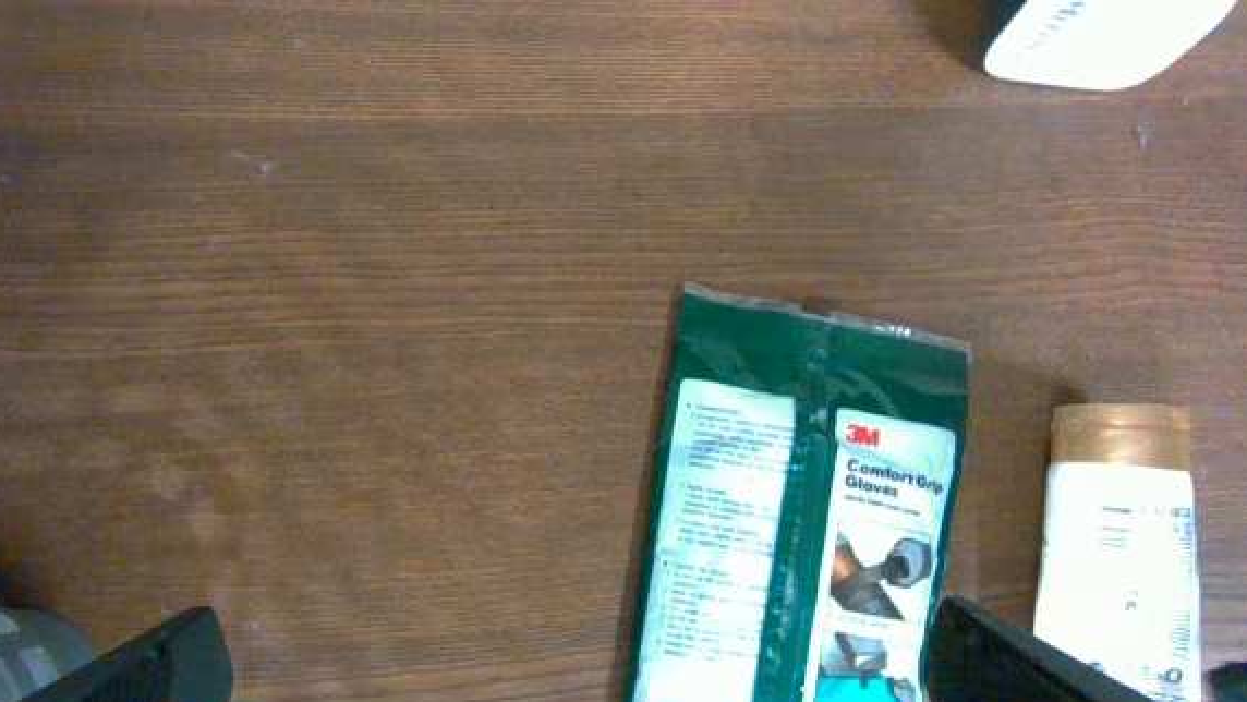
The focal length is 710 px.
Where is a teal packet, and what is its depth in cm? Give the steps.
Position in the image: (814, 413)
Edges: (649, 534), (942, 575)
Span in pixels = sqrt((942 - 649)^2 + (575 - 534)^2) = 296 px
Physical span: about 13.2 cm
Depth = focal length * physical span / span in pixels = 710 * 13.2 / 296 = 31.7 cm
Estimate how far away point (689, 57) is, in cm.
34.9
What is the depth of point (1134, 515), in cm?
29.5
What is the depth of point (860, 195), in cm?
34.7
